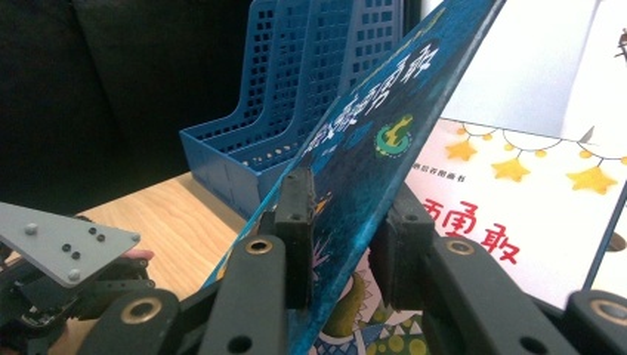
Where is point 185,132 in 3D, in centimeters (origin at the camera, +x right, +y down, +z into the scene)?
(-21.2, -7.4, 53.4)

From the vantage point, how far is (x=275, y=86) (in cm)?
53.3

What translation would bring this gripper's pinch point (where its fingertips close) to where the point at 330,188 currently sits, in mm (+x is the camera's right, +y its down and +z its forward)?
(-2, -2, 18)

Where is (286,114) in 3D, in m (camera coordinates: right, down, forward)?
(-0.047, -0.109, 0.562)

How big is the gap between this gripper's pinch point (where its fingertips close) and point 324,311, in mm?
46

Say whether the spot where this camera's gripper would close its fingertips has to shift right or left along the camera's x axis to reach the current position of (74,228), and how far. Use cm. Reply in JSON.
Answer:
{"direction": "left", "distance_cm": 15.8}

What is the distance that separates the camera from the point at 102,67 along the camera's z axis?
1019 millimetres

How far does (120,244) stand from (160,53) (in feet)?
3.569

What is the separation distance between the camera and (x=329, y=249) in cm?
8.8

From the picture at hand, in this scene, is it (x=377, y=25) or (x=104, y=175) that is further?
(x=104, y=175)

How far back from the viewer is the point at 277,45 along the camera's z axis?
0.507 m

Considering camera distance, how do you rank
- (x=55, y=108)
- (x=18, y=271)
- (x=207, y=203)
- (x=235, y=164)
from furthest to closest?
(x=55, y=108) → (x=207, y=203) → (x=235, y=164) → (x=18, y=271)

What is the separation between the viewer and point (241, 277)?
0.203ft

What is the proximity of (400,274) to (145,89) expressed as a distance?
124.2 centimetres

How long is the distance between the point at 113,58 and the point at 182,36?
0.243m

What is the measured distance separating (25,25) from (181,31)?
422 millimetres

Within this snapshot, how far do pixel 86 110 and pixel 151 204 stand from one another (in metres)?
0.741

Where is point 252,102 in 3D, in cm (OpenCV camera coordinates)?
(-11.4, -13.9, 60.2)

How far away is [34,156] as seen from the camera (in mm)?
954

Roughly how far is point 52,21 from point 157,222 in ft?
2.850

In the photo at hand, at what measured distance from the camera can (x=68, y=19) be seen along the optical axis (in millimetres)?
942

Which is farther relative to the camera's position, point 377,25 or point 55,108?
point 55,108

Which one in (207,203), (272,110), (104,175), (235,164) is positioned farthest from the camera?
(104,175)

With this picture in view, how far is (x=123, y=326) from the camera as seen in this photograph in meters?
0.052

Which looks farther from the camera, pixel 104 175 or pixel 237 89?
pixel 237 89

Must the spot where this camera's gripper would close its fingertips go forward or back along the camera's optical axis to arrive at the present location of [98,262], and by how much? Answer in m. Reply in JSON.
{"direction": "forward", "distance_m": 0.086}

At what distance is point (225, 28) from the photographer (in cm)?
122.4
